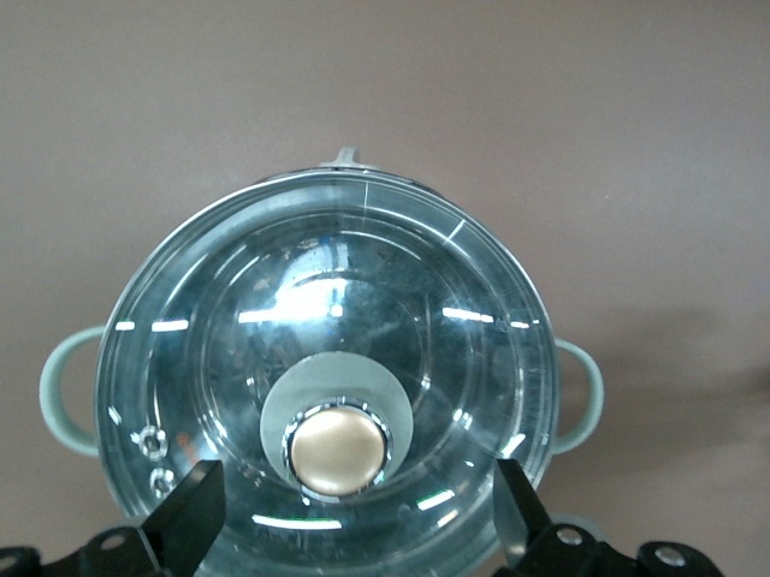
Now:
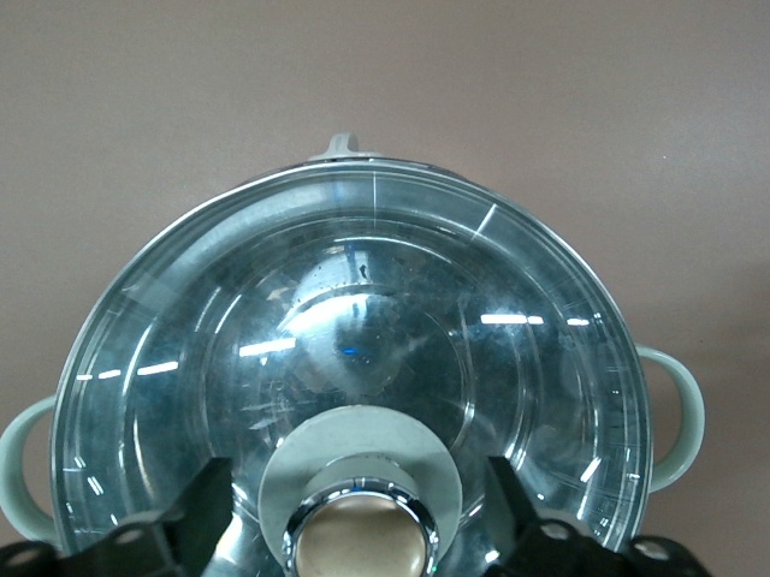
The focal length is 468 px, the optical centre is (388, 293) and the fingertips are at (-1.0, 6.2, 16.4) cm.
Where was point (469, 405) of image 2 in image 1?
[426, 379]
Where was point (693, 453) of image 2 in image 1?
[591, 425]
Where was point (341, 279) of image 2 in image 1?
[330, 264]
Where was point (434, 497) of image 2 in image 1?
[393, 425]
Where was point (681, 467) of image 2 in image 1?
[581, 435]
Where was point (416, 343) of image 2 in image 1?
[387, 324]
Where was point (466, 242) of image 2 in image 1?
[437, 245]
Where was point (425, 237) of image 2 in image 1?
[404, 237]
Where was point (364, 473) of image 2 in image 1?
[345, 396]
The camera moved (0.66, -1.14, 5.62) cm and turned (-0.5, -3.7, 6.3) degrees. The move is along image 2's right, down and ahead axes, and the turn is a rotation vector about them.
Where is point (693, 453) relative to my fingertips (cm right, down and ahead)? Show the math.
Same point in image 1: (591, 425)
Lens distortion: small
With the camera's turn undone = (591, 425) rotated by (0.5, 3.7, -6.3) degrees = (641, 399)
Shift in y = 399 - 453 = -54 px
Pixels from centre = 399 - 293 = 106 px
Depth = (focal length × move down - pixels from centre × move ahead) / shift = (468 × (-1.14) - 106 × 5.62) / (-54) = (-533.52 - 595.72) / (-54) = -1129.24 / (-54) = 20.9 cm
Right of the camera ≈ 13.8 cm
Down from the camera ≈ 7.2 cm
Offset = (right, down, depth) - fingertips = (13.8, 7.2, 20.9) - (-1.0, 6.2, 16.4) = (14.8, 1.0, 4.5) cm
Would closing now pinch that exact spot? no
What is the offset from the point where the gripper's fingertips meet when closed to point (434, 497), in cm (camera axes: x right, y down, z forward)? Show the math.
Same point in image 1: (393, 425)
Lens distortion: small
With the camera's turn undone = (393, 425) rotated by (0.5, 3.7, -6.3) degrees = (437, 418)
Shift in y = 418 - 497 = -79 px
Pixels from centre = 418 - 293 = 125 px
Depth = (focal length × move down - pixels from centre × move ahead) / shift = (468 × (-1.14) - 125 × 5.62) / (-79) = (-533.52 - 702.5) / (-79) = -1236.02 / (-79) = 15.6 cm
Right of the camera = (x - centre x) × depth / focal length = (434 - 388) × 15.6 / 468 = 1.5 cm
Down from the camera = (y - centre y) × depth / focal length = (497 - 293) × 15.6 / 468 = 6.8 cm
Offset = (right, down, depth) - fingertips = (1.5, 6.8, 15.6) - (-1.0, 6.2, 16.4) = (2.5, 0.6, -0.8) cm
Would closing now pinch that exact spot? maybe
